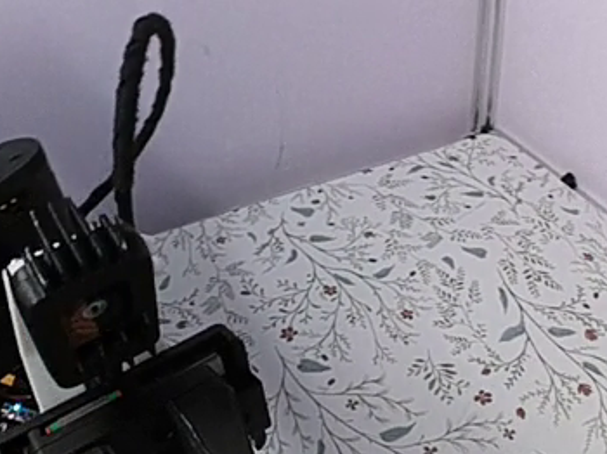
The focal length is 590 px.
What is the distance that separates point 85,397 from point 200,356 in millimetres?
45

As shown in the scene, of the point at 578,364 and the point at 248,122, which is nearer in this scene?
the point at 578,364

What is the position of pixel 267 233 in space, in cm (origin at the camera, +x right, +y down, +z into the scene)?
(-4.4, 0.8, 73.9)

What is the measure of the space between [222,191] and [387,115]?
10.86 inches

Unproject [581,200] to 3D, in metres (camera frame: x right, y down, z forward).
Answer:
(0.383, -0.038, 0.754)

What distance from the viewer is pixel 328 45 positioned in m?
0.780

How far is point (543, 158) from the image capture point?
2.758 feet

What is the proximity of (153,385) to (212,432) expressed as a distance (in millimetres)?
30

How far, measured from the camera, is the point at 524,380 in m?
0.535

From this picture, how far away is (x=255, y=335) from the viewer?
606 mm

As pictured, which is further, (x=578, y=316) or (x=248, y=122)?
(x=248, y=122)

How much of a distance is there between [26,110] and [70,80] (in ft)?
0.211

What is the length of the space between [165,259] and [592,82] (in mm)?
603

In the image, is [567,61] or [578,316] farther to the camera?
[567,61]

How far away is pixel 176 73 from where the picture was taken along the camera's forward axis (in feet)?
2.335

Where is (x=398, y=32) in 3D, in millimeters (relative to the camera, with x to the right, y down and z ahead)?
(138, -278, 812)

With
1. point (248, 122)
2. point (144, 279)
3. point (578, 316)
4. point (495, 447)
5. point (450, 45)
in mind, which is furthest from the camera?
point (450, 45)

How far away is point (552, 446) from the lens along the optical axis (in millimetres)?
474

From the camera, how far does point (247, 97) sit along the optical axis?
77.4 centimetres

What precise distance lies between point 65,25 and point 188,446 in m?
0.583

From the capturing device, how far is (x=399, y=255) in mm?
687

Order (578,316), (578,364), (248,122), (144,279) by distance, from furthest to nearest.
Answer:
(248,122)
(578,316)
(578,364)
(144,279)

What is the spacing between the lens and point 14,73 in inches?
24.36
